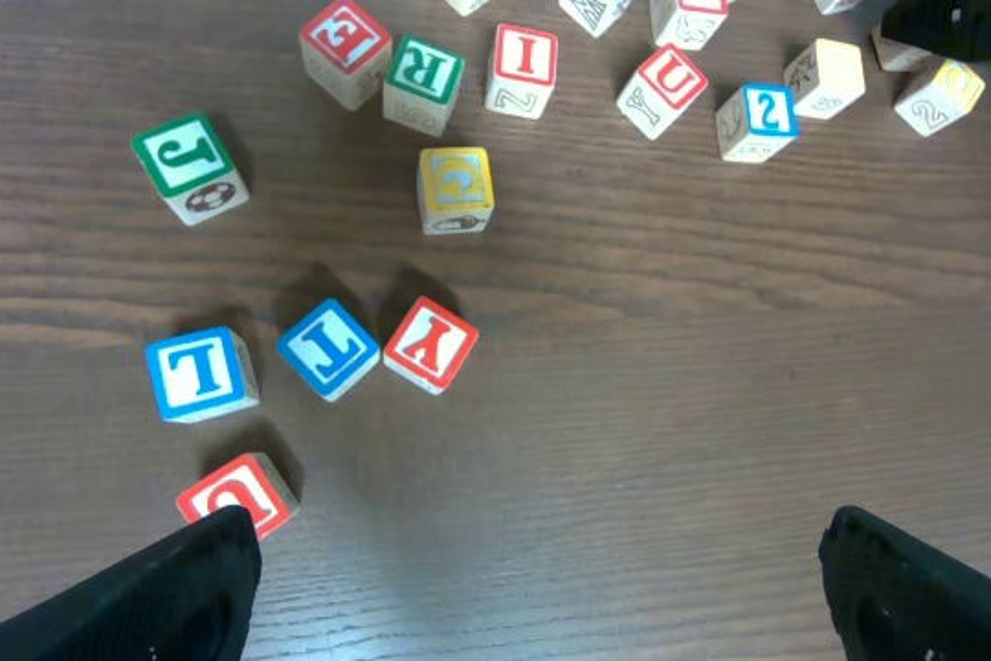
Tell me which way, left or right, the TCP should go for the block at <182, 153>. left
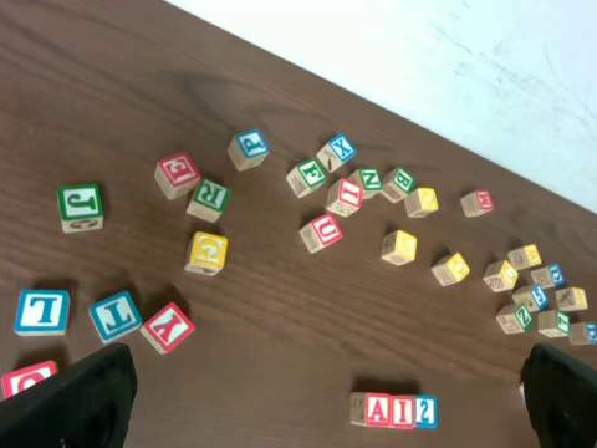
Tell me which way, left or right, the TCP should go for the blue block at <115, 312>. left
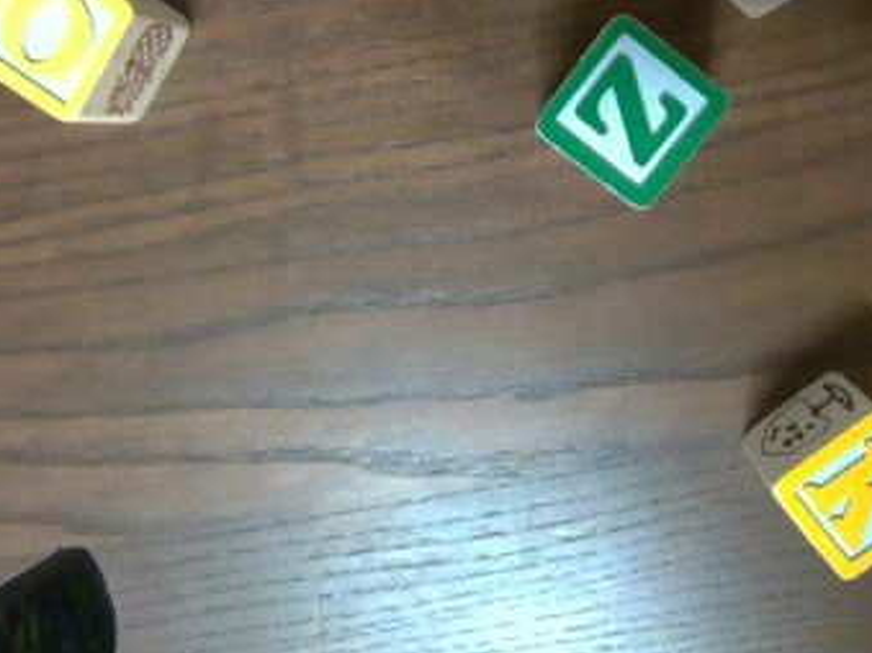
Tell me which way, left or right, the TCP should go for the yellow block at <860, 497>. right
